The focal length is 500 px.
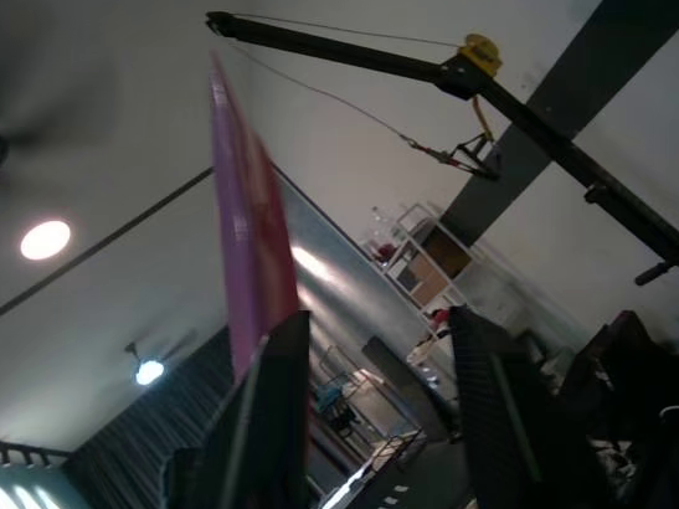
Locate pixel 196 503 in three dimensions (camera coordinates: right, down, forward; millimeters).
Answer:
(-18, 32, 64)

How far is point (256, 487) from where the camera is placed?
65 mm

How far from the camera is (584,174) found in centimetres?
119.6

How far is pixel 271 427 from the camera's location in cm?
7.3

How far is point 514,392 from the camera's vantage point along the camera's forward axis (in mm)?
80

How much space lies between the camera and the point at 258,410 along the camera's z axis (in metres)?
0.075

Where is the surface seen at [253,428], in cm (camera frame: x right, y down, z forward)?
(-1.2, 2.5, 7.2)

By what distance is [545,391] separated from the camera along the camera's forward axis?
3.21 inches

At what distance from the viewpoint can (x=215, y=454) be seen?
2.71 inches

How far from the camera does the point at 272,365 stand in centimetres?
8.3

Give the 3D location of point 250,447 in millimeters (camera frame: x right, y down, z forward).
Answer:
(-12, 27, 70)

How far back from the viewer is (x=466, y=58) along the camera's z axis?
3.733 ft
